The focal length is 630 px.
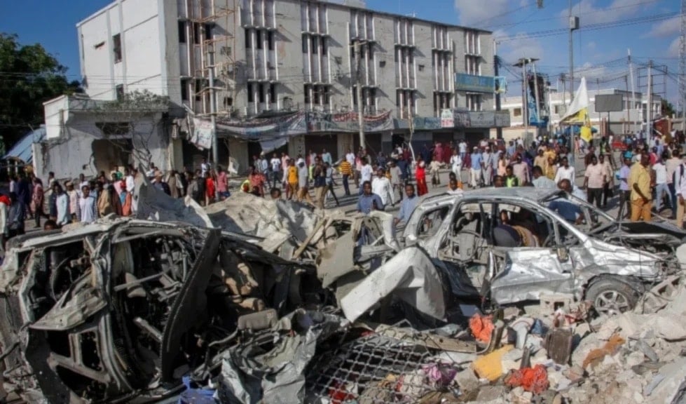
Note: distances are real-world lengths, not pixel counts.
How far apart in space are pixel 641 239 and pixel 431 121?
34543 mm

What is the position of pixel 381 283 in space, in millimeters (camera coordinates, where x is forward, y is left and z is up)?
(6418, -395, -837)

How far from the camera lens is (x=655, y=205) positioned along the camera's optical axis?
48.8 ft

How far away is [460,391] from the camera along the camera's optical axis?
5562 millimetres

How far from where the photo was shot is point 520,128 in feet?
191

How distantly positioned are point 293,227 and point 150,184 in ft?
8.46

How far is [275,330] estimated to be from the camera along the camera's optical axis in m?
6.07

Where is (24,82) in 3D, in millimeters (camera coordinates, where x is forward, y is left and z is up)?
(33469, 17011, 6388)

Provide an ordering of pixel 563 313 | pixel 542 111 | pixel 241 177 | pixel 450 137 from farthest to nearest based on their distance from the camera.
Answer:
pixel 542 111 → pixel 450 137 → pixel 241 177 → pixel 563 313

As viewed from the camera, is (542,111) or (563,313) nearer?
(563,313)

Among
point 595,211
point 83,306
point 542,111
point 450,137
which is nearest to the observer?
point 83,306

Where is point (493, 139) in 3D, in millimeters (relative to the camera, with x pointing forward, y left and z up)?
(40531, -9756, 4016)

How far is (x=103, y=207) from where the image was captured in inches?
548

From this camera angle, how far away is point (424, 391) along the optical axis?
5543mm

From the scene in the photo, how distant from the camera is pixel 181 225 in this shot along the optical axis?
6.69m

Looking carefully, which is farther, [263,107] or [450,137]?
[450,137]

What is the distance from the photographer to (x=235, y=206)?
1052 cm

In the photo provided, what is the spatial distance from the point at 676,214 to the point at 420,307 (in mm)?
8998

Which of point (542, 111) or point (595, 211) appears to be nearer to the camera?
point (595, 211)

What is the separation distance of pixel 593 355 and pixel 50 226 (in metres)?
8.14

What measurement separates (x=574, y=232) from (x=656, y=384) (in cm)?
289

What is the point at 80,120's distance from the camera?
89.2 feet

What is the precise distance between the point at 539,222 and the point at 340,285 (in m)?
2.82
